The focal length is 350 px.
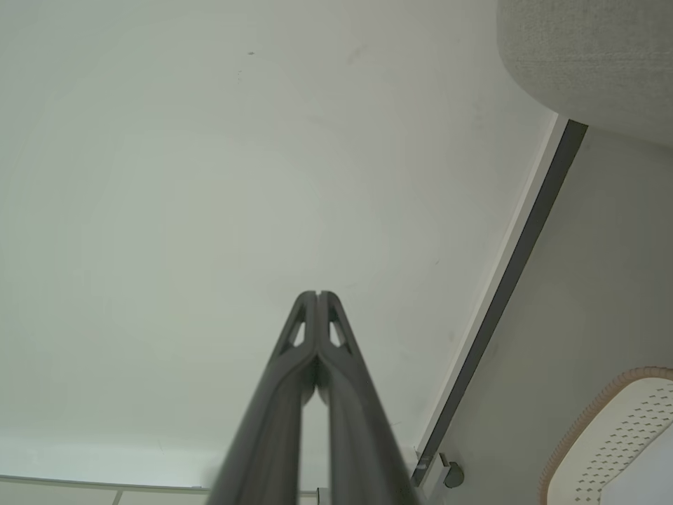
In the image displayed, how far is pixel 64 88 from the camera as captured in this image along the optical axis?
0.535 metres

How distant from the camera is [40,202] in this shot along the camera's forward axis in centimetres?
61.3

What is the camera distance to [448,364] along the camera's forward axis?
0.874 metres

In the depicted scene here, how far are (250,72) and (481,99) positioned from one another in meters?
0.379

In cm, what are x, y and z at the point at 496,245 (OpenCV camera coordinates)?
(33.2, -1.4, 72.5)

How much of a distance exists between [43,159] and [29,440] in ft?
2.954

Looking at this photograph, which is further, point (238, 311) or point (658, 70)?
point (238, 311)

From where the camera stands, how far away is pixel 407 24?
53.6 centimetres

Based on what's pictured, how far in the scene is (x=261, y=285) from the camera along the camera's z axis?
73.0 centimetres

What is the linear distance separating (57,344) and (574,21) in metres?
1.052

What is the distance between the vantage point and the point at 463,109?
0.598 meters

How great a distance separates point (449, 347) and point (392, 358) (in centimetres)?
14.4

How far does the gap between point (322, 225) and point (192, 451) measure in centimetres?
83.3

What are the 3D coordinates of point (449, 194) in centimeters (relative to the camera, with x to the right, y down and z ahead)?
(21.3, -10.9, 66.6)

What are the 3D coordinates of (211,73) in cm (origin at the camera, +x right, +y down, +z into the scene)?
(-19.6, -27.9, 54.4)

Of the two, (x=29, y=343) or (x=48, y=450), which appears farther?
(x=48, y=450)

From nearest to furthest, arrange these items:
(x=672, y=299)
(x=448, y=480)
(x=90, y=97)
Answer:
(x=672, y=299)
(x=90, y=97)
(x=448, y=480)

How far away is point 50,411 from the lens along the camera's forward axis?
0.865 metres

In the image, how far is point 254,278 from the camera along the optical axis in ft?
2.363

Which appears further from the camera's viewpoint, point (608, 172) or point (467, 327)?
point (467, 327)

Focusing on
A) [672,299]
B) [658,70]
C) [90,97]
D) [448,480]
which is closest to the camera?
[658,70]

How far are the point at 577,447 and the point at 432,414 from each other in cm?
57.9

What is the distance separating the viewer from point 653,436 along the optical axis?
1.325ft
